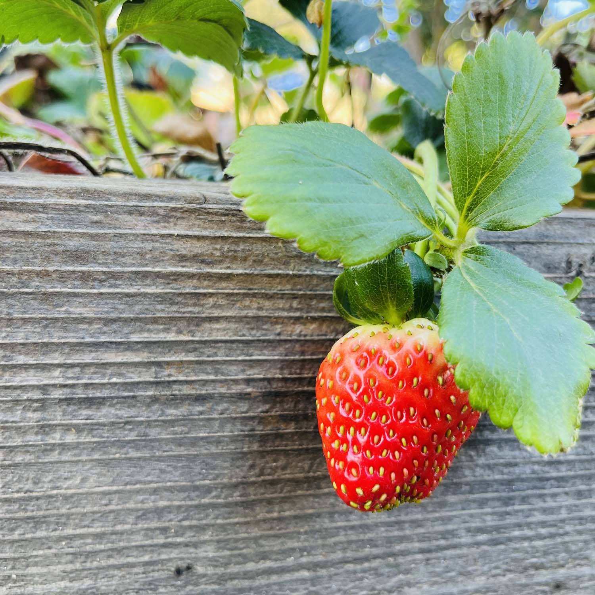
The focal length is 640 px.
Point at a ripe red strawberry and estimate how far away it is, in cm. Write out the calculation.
Pixel: (389, 415)
Edges: (384, 509), (396, 329)
Apparent size = sqrt((396 - 384)^2 + (509 - 329)^2) = 180 px
Real size ≈ 3.8 cm
Depth = focal length * real size / apparent size = 640 * 3.8 / 180 = 13.5 cm
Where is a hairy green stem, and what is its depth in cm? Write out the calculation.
Pixel: (114, 93)
Edges: (95, 6), (137, 177)
Apparent size = sqrt((137 - 95)^2 + (177 - 6)^2) = 176 px
Real size ≈ 4.8 cm
Depth = focal length * real size / apparent size = 640 * 4.8 / 176 = 17.5 cm
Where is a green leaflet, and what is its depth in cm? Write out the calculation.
Pixel: (329, 191)
Edges: (233, 150), (432, 229)
Apparent size = sqrt((432 - 233)^2 + (229 - 150)^2) = 214 px
Real size ≈ 4.0 cm
Depth = focal length * real size / apparent size = 640 * 4.0 / 214 = 12.0 cm
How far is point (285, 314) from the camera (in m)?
0.158
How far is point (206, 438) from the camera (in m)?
0.158
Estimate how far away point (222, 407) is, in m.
0.158
